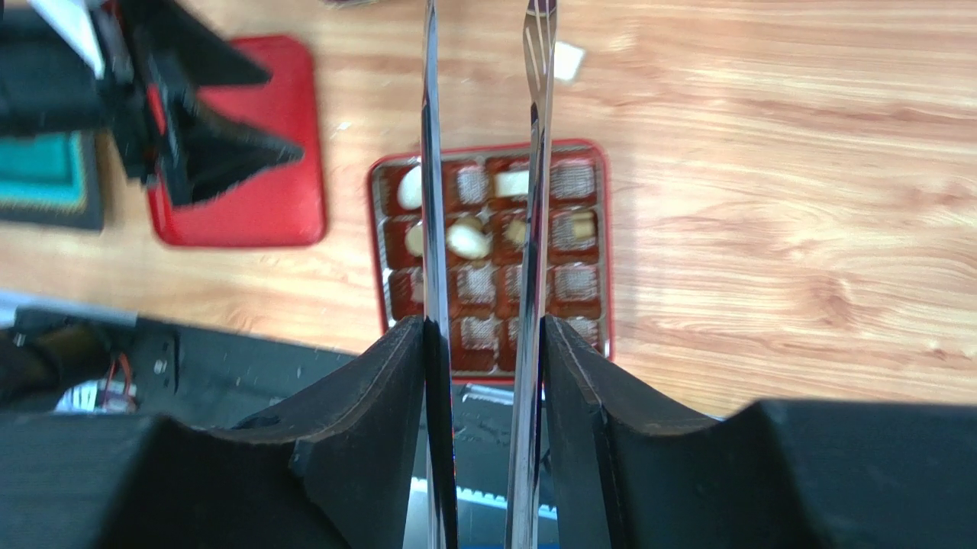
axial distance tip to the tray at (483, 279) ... 18.2cm.
